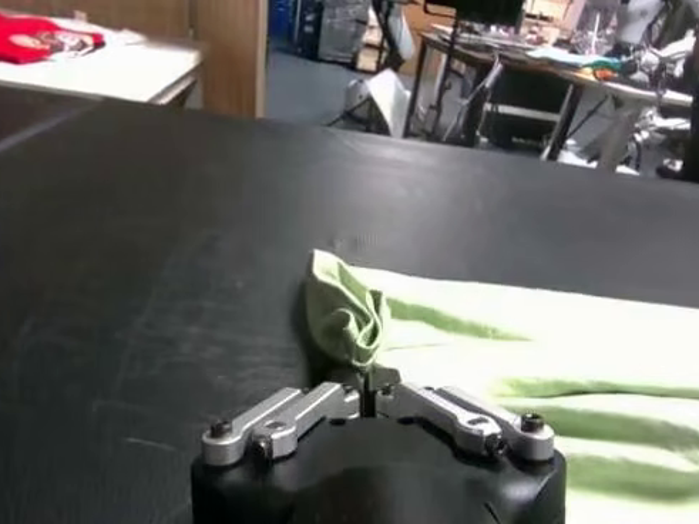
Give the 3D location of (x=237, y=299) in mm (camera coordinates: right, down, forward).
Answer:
(-63, 21, 260)

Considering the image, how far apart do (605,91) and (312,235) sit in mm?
1541

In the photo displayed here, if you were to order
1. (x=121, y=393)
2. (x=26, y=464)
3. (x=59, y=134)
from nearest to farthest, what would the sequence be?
(x=26, y=464)
(x=121, y=393)
(x=59, y=134)

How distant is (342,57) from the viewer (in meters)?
5.829

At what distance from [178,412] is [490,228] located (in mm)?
303

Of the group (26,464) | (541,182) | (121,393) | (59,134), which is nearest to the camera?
(26,464)

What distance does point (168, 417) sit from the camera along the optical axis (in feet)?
0.608

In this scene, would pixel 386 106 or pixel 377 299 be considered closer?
pixel 377 299

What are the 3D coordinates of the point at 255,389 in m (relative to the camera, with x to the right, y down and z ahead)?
(-0.041, 0.056, 0.205)

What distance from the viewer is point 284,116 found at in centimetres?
362.2

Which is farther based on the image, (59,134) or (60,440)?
(59,134)

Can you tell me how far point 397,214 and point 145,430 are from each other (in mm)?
271

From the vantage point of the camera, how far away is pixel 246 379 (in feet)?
0.688

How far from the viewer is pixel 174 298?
0.829ft

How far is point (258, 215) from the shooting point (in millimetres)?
354

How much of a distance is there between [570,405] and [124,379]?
8.55 inches

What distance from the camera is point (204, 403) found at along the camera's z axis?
194 millimetres

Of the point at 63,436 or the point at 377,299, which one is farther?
the point at 377,299

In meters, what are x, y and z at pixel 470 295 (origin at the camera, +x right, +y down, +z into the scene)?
(0.073, 0.020, 0.285)

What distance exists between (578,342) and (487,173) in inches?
11.89

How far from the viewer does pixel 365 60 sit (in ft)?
18.487

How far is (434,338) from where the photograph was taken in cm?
27.1

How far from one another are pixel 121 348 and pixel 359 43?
5.958 meters
